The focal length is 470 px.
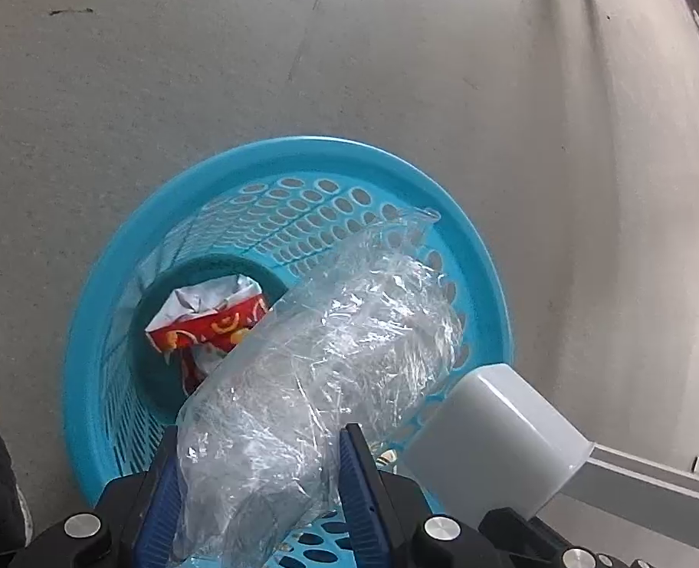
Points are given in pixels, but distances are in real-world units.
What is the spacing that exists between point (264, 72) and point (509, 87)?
407mm

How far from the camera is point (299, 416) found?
113 millimetres

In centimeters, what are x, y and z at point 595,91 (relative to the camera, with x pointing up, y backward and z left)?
(39.6, -81.8, -52.1)

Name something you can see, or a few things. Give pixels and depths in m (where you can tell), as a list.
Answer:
- crumpled clear plastic bag (316, 386)
- blue perforated basket (308, 151): 0.236 m
- cup (499, 441): 0.163 m

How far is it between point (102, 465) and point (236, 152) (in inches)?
6.42

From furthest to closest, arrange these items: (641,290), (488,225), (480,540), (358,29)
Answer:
(641,290), (488,225), (358,29), (480,540)

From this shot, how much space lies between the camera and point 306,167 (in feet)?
0.81

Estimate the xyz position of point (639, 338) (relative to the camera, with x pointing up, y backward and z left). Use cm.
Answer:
(-9.9, -88.2, -64.0)

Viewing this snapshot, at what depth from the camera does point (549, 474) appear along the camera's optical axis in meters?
0.15

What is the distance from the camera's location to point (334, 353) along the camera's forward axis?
129 mm

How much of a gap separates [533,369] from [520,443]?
584mm

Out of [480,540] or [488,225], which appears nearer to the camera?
[480,540]

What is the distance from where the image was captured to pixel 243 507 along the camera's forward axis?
95 millimetres

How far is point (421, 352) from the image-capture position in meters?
0.15

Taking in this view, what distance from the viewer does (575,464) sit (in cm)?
14.8

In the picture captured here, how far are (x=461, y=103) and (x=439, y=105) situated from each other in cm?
4.4

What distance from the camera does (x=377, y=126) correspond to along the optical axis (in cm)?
55.5

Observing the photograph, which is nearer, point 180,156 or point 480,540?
point 480,540
